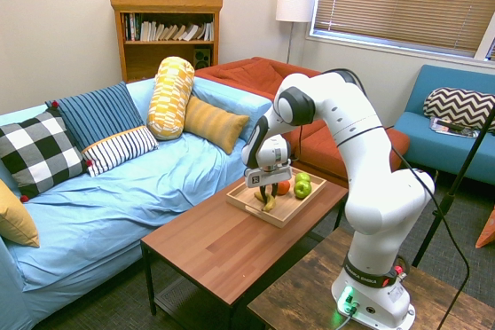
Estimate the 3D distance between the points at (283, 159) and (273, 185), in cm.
21.2
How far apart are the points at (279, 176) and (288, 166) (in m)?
0.054
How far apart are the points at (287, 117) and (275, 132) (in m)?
0.071
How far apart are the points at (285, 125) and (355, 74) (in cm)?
25.4
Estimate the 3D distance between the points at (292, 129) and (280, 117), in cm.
5.9
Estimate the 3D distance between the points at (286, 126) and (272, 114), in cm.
5.7
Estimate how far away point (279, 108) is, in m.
1.082
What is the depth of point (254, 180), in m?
1.437
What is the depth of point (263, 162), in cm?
126.8
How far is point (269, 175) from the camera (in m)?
1.446
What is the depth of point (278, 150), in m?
1.269
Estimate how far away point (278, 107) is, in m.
1.092
